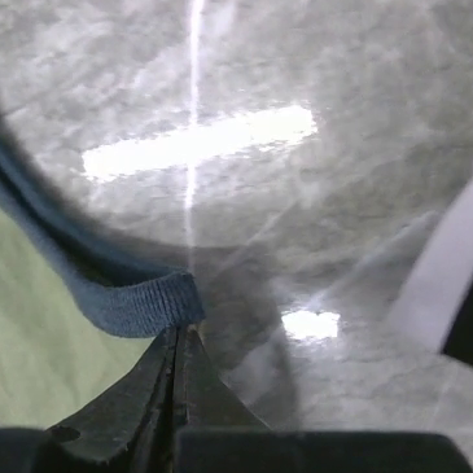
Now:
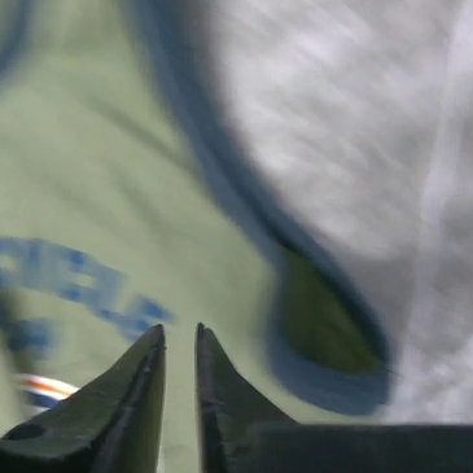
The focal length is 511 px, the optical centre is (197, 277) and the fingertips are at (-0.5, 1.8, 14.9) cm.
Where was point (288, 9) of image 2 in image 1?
[32, 3]
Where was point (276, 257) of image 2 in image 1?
[51, 251]
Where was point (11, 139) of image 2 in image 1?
out of view
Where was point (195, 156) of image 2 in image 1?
out of view
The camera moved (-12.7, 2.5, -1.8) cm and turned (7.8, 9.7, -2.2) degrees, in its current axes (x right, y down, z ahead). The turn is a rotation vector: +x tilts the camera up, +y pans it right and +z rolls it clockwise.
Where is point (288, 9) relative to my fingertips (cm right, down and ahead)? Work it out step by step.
In image 1: (32, 3)
Lens distortion: small
With the camera's turn undone = (32, 3) rotated by (-7.8, -9.7, 2.2) degrees = (-46, 64)
Shift in x = -46 - 288 = -334 px
Pixels from centre = -46 - 197 = -243 px
Depth = (focal length · move right - pixels from centre · move ahead) / shift = (511 · (-12.7) - (-243) · (-1.8)) / (-334) = (-6489.7 - 437.4) / (-334) = -6927.1 / (-334) = 20.7 cm
Right of the camera = (x - centre x) · depth / focal length = (288 - 197) · 20.7 / 511 = 3.7 cm
Down from the camera = (y - centre y) · depth / focal length = (9 - 277) · 20.7 / 511 = -10.9 cm
Offset = (right, down, depth) - fingertips = (3.7, -10.9, 20.7) - (-0.5, 1.8, 14.9) = (4.2, -12.7, 5.8) cm
Would the fingertips close on that exact spot? no
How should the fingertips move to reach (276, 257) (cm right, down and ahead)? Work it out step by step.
In image 1: (51, 251)
Lens distortion: small
With the camera's turn undone = (51, 251) rotated by (-7.8, -9.7, 2.2) degrees = (-49, 314)
Shift in x = -49 - 276 = -325 px
Pixels from centre = -49 - 197 = -246 px
Depth = (focal length · move right - pixels from centre · move ahead) / shift = (511 · (-12.7) - (-246) · (-1.8)) / (-325) = (-6489.7 - 442.8) / (-325) = -6932.5 / (-325) = 21.3 cm
Right of the camera = (x - centre x) · depth / focal length = (276 - 197) · 21.3 / 511 = 3.3 cm
Down from the camera = (y - centre y) · depth / focal length = (257 - 277) · 21.3 / 511 = -0.8 cm
Offset = (right, down, depth) - fingertips = (3.3, -0.8, 21.3) - (-0.5, 1.8, 14.9) = (3.8, -2.6, 6.4) cm
Would the fingertips close on that exact spot? no
